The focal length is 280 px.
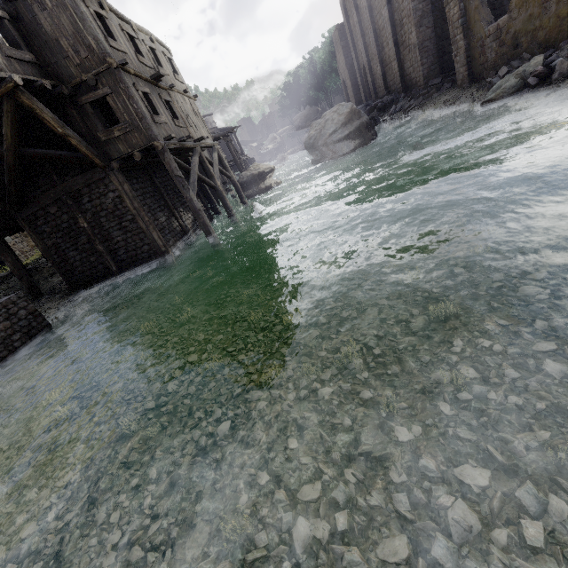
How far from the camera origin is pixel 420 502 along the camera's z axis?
8.06 feet

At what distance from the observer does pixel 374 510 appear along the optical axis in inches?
99.7

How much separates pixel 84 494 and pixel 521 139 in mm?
13745

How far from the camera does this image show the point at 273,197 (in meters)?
19.1

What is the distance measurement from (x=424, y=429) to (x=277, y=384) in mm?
2059

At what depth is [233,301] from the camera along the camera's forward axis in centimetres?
740

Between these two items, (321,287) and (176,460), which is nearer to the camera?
(176,460)

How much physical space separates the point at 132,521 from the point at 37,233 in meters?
14.2

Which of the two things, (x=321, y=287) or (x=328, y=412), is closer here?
(x=328, y=412)

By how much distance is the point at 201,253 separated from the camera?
1303 centimetres

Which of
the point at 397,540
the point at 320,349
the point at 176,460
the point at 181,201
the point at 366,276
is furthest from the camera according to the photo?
the point at 181,201

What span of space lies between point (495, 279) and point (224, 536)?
4.97 metres

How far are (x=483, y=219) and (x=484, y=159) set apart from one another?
15.3ft

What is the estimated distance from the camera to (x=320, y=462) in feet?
10.0

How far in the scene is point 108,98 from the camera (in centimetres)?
1060

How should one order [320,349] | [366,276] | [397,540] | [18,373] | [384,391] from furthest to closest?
1. [18,373]
2. [366,276]
3. [320,349]
4. [384,391]
5. [397,540]

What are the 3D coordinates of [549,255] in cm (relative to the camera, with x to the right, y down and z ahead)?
(418, -45, 446)

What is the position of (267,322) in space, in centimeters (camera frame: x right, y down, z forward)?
(-34, 81, 592)

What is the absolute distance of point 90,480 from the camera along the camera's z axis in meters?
3.97

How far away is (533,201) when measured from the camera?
6.01 metres

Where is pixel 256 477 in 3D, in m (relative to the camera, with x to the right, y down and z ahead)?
(-0.31, 2.16, 3.16)

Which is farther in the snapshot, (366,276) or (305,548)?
(366,276)

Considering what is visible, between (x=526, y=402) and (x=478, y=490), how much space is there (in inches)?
41.6
